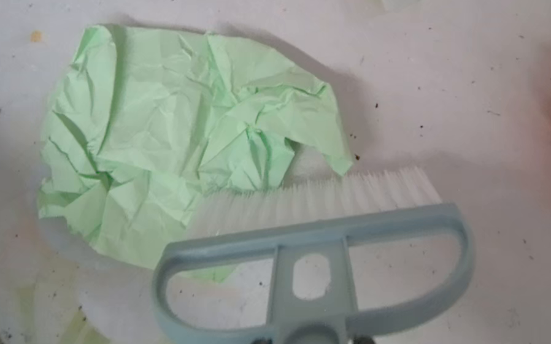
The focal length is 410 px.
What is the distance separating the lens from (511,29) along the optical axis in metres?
0.223

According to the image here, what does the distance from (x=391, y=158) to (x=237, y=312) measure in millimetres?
101

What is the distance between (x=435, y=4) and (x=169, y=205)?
177 mm

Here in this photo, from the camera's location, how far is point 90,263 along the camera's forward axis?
198mm

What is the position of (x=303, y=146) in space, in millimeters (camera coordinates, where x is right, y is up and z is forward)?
(15, 12, 208)

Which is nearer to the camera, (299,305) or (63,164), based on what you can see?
(299,305)

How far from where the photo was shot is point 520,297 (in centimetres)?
20.0

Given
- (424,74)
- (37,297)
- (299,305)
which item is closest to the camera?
(299,305)

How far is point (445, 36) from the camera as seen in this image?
0.221 meters

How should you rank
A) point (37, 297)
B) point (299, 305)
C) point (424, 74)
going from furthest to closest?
point (424, 74), point (37, 297), point (299, 305)

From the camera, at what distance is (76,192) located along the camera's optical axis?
199 mm

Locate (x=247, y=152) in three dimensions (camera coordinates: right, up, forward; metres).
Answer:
(-0.012, 0.009, 0.195)

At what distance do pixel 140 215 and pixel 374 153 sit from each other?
11.5 cm

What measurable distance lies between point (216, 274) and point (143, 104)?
0.081 meters

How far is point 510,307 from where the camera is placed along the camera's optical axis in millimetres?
199

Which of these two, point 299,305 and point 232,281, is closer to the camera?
point 299,305

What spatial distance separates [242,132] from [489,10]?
0.160 m

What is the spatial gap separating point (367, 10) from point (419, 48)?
0.116 feet

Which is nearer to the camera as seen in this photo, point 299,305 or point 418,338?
point 299,305

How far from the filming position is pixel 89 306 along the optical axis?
0.195 metres

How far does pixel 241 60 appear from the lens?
0.659 feet

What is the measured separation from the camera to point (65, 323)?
19.4 cm

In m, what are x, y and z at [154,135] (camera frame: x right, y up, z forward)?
(-0.055, 0.016, 0.197)
